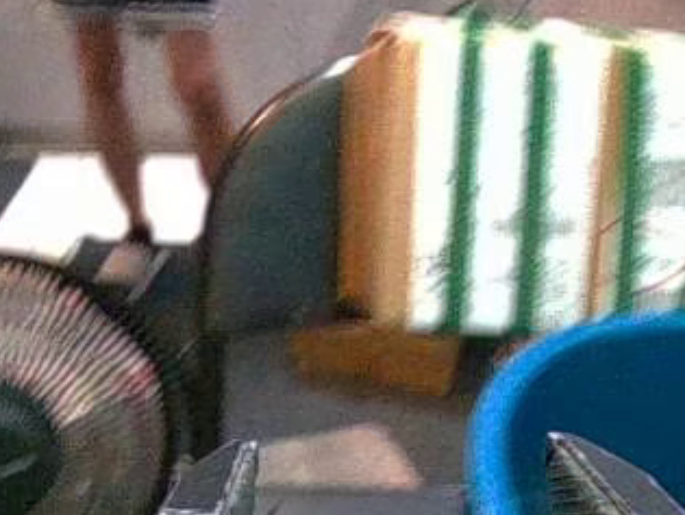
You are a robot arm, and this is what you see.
| the spot at <255, 298> depth estimate | 57.7 cm. |
| closer to viewer the spot at <492, 318> vs the spot at <266, 296> | The spot at <492, 318>. |
| distant one of the spot at <285, 283>, the spot at <459, 283> | The spot at <285, 283>. |
| the spot at <644, 270> z distance from camera | 51.5 cm. |
| distance from camera to the spot at <527, 331> | 50.4 cm. |
